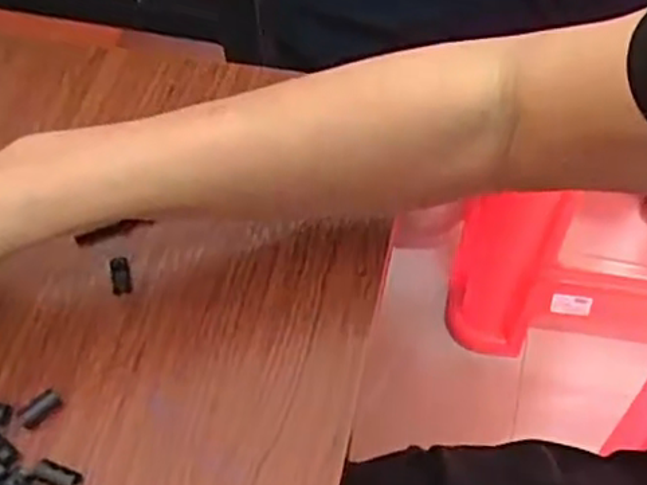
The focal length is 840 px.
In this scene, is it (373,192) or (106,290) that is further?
(106,290)

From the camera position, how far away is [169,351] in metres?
0.401

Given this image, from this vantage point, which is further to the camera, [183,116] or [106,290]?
[106,290]

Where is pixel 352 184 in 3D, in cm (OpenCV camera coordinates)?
(1.3, -2.6, 37.1)

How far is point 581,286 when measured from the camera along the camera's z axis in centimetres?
84.5

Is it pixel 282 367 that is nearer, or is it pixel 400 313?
pixel 282 367

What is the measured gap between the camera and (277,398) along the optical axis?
1.262 ft

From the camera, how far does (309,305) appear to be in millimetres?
415

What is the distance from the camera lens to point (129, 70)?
0.502 metres

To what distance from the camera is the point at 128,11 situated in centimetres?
58.0

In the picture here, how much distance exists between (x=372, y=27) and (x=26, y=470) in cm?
40.1

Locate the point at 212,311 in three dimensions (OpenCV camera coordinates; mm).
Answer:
(-53, 33, 414)

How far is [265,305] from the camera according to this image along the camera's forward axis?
0.415 m

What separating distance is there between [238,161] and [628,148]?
0.158 m

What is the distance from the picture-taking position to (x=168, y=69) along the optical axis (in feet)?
1.655

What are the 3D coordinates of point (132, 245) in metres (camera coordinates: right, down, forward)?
(-0.095, 0.001, 0.428)

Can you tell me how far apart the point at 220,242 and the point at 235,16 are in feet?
0.667

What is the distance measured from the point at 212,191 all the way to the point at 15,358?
0.425 ft

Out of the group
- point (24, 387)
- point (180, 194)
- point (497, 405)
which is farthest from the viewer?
point (497, 405)

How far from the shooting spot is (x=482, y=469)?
0.499 meters

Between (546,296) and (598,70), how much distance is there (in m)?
0.584

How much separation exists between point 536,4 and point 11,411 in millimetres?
427

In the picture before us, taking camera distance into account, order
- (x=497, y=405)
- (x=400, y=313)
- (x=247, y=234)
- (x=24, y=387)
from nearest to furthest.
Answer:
(x=24, y=387)
(x=247, y=234)
(x=497, y=405)
(x=400, y=313)
